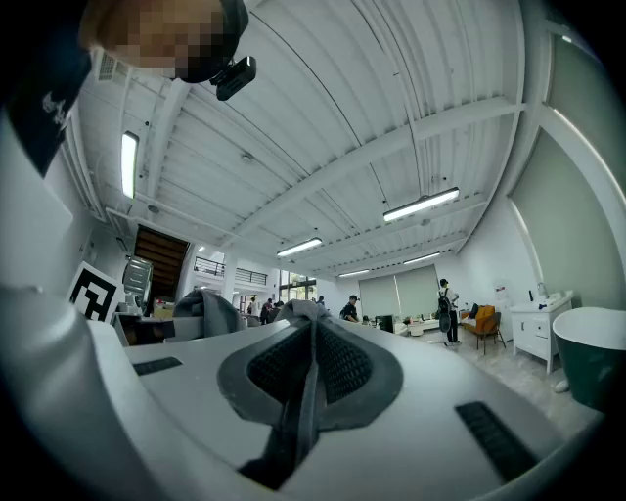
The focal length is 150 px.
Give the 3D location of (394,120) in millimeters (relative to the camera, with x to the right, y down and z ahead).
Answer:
(818, -1284, 1136)

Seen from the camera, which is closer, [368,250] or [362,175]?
[362,175]

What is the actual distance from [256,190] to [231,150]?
702mm

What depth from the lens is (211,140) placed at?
1.243 metres

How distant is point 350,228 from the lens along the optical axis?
10.271ft

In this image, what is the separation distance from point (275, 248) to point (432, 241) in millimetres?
4563

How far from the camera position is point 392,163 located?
64.01 inches

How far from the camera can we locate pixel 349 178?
1.893m

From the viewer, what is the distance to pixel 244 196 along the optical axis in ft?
6.986

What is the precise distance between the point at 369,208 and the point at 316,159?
1.343 m

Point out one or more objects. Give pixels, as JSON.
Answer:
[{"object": "cloth", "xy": [304, 310]}]

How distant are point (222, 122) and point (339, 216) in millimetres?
2266

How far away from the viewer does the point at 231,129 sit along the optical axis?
118.3 cm

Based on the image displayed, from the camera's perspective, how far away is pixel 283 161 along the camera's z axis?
1.636 meters

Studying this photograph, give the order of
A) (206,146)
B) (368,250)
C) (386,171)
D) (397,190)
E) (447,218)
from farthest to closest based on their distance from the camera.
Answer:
(368,250), (447,218), (397,190), (386,171), (206,146)

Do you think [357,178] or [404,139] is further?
[357,178]

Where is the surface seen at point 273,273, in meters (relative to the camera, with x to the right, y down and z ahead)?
(-1.562, 1.028, 5.452)

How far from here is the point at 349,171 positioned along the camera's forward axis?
5.107 feet
